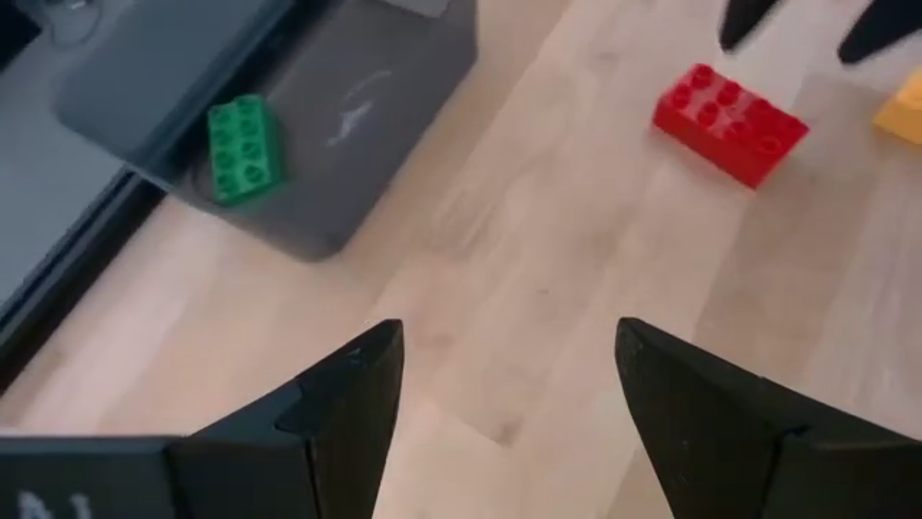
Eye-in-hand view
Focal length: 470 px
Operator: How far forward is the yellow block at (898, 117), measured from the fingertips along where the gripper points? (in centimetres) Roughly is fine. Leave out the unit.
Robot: 14
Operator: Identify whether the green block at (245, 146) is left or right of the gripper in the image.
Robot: left
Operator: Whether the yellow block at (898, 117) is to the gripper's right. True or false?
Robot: true
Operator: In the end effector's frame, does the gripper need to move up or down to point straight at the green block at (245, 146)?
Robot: up
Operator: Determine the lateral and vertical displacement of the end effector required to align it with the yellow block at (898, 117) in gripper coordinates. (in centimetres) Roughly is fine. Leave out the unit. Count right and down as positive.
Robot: 20, -5
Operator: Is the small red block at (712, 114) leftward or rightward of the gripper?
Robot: right
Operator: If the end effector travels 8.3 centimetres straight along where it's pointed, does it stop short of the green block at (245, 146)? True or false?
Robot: true
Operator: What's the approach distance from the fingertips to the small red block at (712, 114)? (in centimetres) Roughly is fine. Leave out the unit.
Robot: 14
